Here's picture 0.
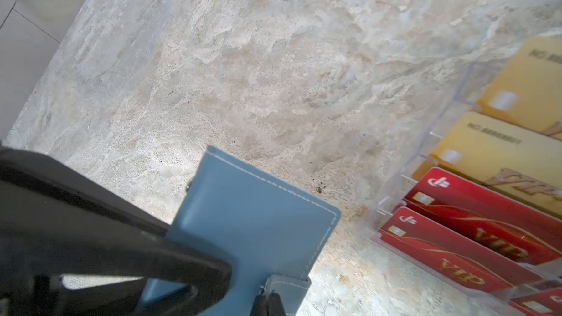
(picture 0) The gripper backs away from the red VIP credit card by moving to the left.
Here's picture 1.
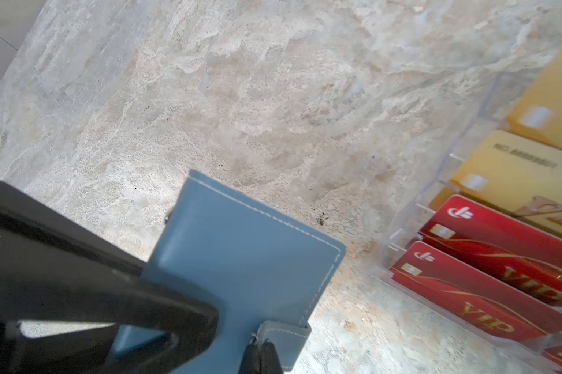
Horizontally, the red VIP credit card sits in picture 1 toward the right.
